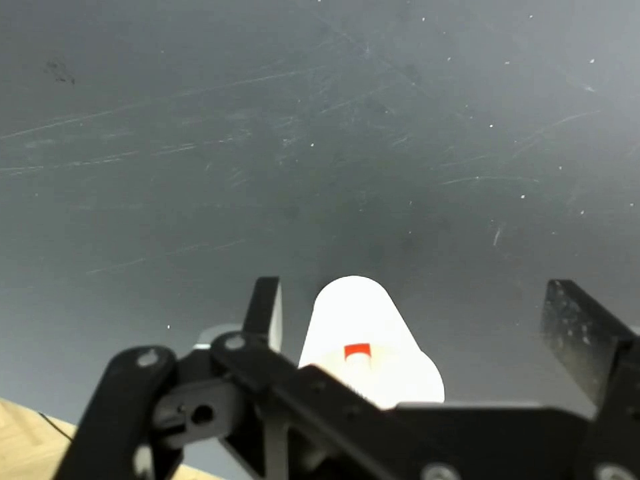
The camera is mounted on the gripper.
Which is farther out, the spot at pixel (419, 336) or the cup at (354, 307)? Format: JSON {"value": "spot at pixel (419, 336)"}
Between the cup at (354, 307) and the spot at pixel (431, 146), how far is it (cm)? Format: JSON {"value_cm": 12.1}
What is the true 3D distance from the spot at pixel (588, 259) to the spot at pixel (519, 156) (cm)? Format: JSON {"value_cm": 10.0}
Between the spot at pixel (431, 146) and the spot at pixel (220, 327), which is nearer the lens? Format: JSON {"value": "spot at pixel (431, 146)"}
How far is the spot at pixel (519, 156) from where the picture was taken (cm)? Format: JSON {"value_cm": 33.4}
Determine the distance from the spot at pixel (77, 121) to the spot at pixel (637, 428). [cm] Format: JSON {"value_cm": 34.5}
